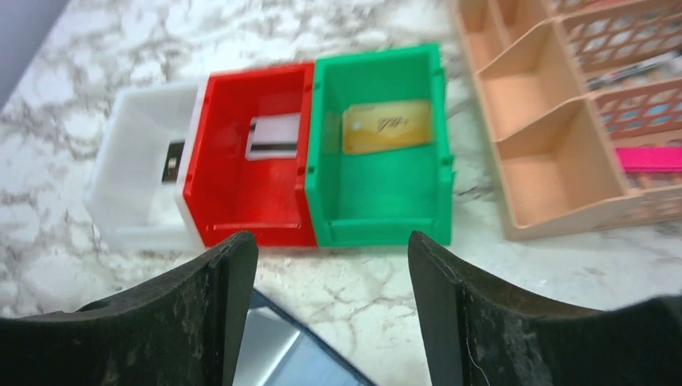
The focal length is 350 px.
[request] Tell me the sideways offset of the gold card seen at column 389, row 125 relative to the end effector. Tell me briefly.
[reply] For the gold card seen at column 389, row 125: 5.8cm right.
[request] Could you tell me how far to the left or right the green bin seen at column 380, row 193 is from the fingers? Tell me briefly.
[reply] Roughly 4.5cm right.
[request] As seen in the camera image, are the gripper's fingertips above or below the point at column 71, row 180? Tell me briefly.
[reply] In the camera image, the gripper's fingertips are below the point at column 71, row 180.
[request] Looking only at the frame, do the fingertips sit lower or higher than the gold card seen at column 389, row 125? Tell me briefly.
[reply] In the frame, the fingertips appear lower than the gold card seen at column 389, row 125.
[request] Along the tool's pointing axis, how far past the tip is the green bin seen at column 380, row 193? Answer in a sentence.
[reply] I'd say 16.1cm.
